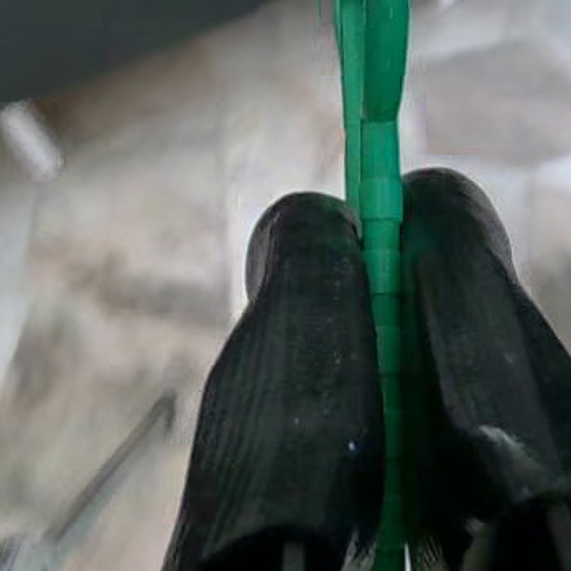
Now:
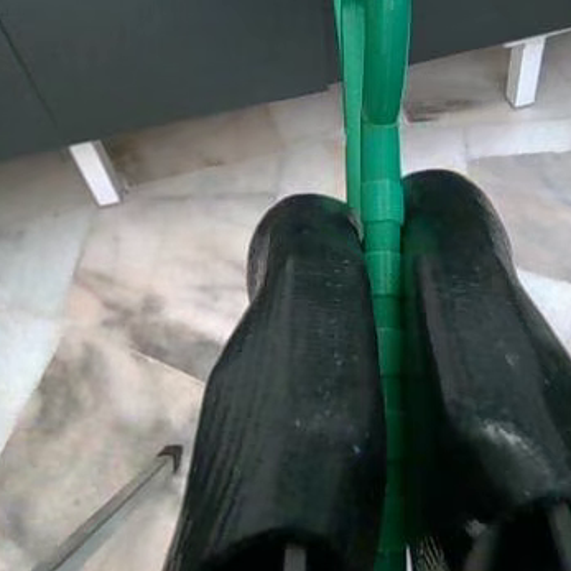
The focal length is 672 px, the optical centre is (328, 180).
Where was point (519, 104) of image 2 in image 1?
[447, 1]
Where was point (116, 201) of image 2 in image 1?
[59, 168]
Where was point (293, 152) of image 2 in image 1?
[230, 87]
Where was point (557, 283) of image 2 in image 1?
[505, 171]
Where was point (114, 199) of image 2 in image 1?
[56, 167]
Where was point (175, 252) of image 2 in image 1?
[128, 206]
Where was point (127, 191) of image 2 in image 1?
[70, 153]
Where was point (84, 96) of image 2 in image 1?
[1, 58]
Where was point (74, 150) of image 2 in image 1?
[5, 119]
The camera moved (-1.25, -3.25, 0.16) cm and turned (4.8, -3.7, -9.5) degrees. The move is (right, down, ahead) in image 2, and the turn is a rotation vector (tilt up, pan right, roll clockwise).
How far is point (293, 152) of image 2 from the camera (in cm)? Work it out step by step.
Same point in image 1: (230, 87)
Lens distortion: small
With the camera's turn undone = (230, 87) rotated by (-4.8, 3.7, 9.5) degrees = (286, 133)
Parallax in y = 133 - 152 = -19 px
Pixels from centre = 133 - 180 = -47 px
Depth = (focal length * move down - pixels from centre * move ahead) / parallax = (672 * (-3.25) - (-47) * 0.16) / (-19) = (-2184 - (-7.52)) / (-19) = -2176.48 / (-19) = 114.6 cm
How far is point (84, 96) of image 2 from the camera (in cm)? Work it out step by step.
Same point in image 1: (1, 58)
Lens distortion: small
With the camera's turn undone = (1, 58) rotated by (-4.8, 3.7, 9.5) degrees = (76, 71)
Parallax in y = 71 - 96 = -25 px
Pixels from centre = 71 - 180 = -109 px
Depth = (focal length * move down - pixels from centre * move ahead) / parallax = (672 * (-3.25) - (-109) * 0.16) / (-25) = (-2184 - (-17.44)) / (-25) = -2166.56 / (-25) = 86.7 cm
